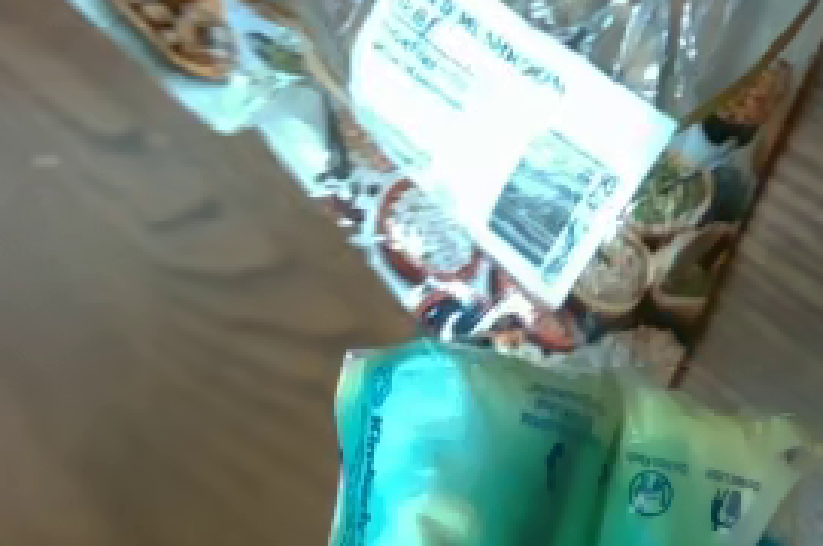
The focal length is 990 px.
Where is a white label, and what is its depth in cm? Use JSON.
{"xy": [526, 141], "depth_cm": 14.8}
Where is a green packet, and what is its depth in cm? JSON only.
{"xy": [563, 535], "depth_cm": 9.4}
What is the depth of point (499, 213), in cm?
16.0
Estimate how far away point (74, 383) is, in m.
0.32
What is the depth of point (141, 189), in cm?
27.6
